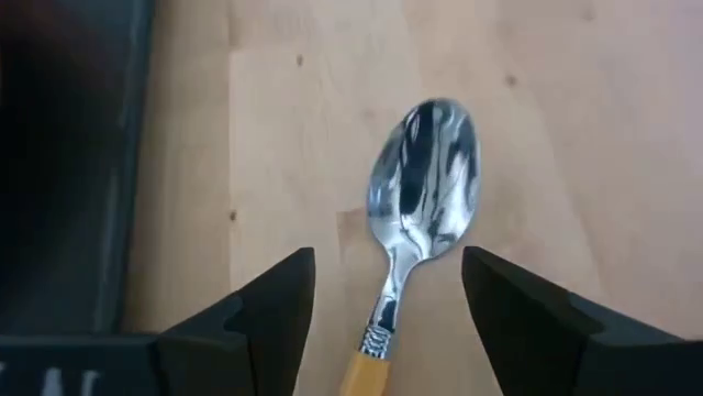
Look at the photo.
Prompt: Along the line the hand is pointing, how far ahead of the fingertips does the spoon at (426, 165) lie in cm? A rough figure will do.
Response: 3 centimetres

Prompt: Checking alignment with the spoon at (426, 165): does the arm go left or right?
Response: Right

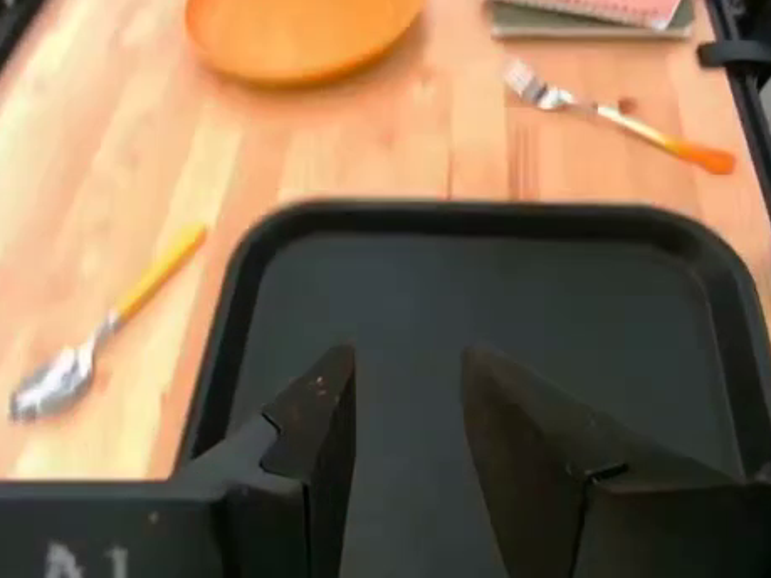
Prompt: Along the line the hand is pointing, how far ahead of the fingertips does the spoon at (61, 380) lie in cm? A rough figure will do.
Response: 23 centimetres

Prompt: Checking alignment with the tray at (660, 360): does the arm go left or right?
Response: Right

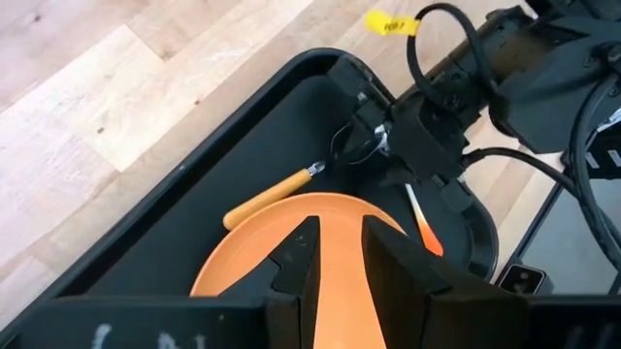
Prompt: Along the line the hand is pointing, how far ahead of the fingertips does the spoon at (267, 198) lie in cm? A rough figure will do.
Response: 18 centimetres

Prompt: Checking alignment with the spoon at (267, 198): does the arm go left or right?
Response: Left

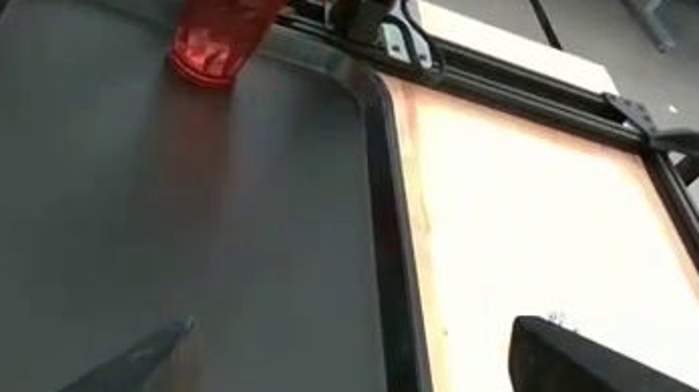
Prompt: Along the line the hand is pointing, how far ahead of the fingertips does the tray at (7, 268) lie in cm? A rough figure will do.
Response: 25 centimetres

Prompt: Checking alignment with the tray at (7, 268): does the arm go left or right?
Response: Left

